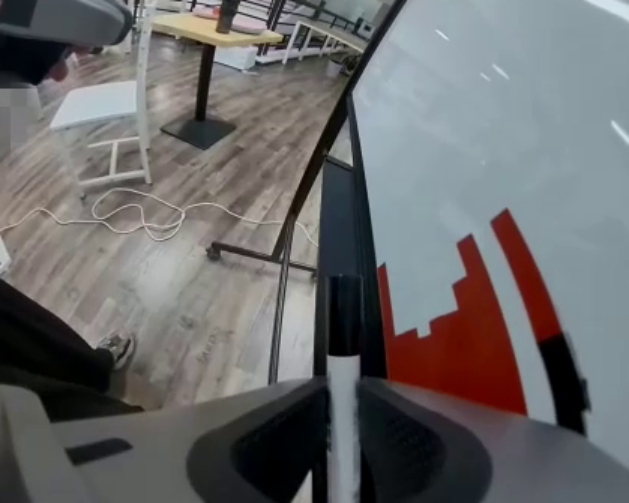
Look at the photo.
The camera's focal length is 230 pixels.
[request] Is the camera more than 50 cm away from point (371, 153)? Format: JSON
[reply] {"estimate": false}
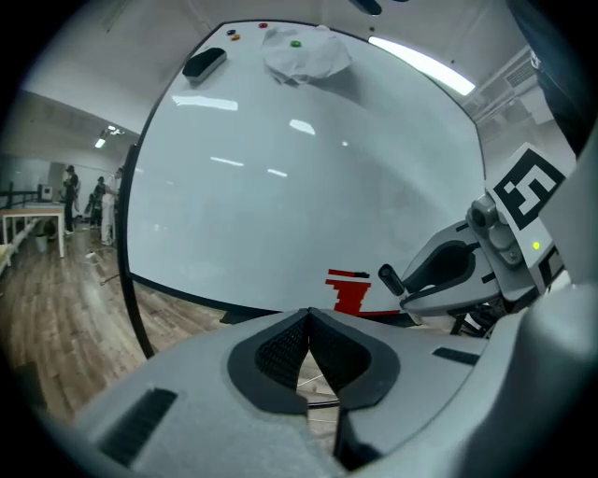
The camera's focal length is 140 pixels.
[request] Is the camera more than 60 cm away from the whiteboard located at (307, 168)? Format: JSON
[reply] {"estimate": false}
